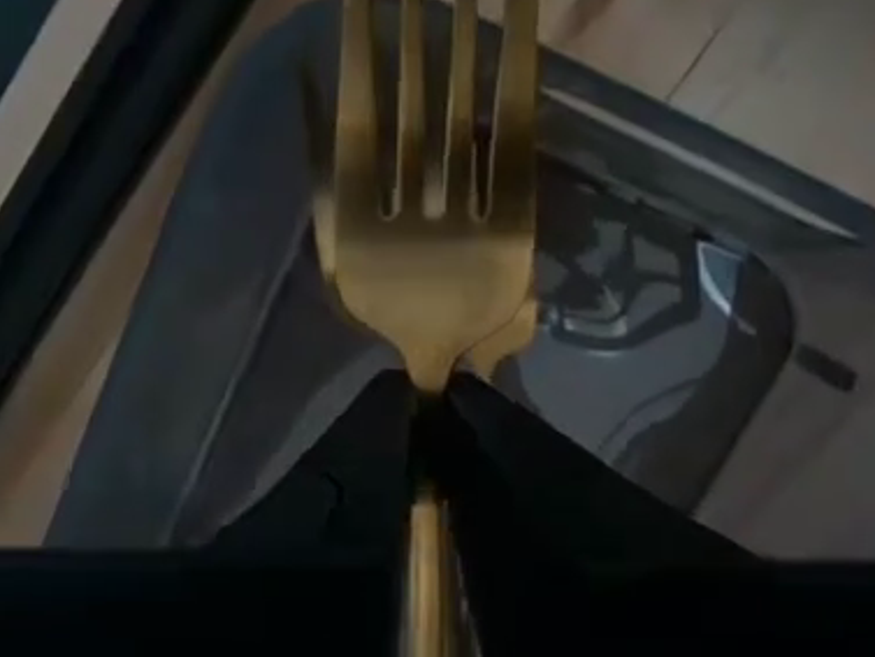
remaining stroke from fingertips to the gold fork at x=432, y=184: 0.3 in
